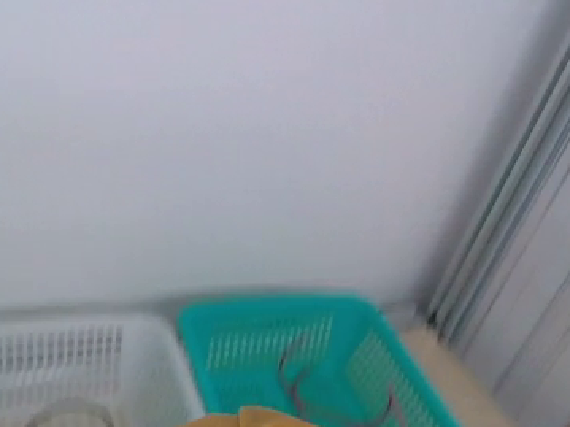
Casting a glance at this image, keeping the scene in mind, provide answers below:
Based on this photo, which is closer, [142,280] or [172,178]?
[172,178]

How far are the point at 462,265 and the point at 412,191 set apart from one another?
0.165 meters

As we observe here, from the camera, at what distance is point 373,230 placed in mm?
928

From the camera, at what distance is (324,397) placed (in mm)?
784

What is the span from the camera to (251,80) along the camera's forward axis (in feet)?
2.218

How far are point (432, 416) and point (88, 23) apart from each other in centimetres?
54.0

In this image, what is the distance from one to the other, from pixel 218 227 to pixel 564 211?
0.454 metres

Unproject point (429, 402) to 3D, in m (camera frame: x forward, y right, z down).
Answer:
(0.694, 0.157, 0.207)

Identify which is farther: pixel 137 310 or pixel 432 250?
pixel 432 250

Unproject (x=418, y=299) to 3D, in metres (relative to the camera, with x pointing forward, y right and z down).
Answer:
(1.058, 0.221, 0.143)

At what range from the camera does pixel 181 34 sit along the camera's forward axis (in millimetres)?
609

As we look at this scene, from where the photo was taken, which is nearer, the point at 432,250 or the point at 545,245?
the point at 545,245

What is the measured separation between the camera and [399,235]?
961 millimetres

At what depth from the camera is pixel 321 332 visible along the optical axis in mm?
809

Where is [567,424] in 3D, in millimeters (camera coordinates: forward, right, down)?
(853, 374, 281)

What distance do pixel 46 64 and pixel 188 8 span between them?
14.6 centimetres

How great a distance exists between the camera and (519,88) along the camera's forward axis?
88.0cm

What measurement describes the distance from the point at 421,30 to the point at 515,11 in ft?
0.460

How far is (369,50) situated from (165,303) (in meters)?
0.417

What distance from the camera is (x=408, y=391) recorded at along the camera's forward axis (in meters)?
0.721

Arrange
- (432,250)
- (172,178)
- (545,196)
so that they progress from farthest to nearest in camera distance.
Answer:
1. (432,250)
2. (545,196)
3. (172,178)

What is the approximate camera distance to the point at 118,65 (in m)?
0.598

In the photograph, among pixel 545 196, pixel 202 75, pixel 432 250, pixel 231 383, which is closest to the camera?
pixel 202 75
